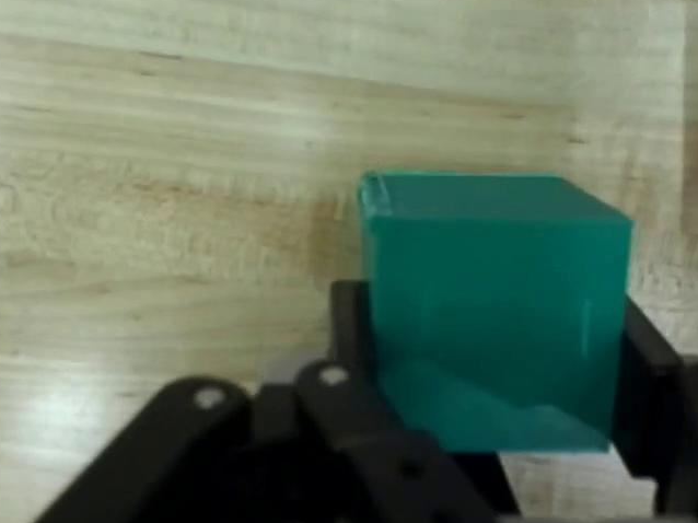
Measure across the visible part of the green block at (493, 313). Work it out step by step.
Physical span ≈ 4.5 cm
Edge pixels: (370, 310), (623, 317)
Apparent span = √((623 - 370)² + (317 - 310)²) = 253 px
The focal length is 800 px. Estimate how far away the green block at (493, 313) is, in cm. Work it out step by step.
Depth = focal length × physical span / apparent span = 800 × 4.5 / 253 = 14.2 cm
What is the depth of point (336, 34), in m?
0.184
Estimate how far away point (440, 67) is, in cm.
18.5
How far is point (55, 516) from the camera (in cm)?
9.2
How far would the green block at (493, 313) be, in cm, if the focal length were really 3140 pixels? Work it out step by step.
Depth = focal length × physical span / apparent span = 3140 × 4.5 / 253 = 55.8 cm
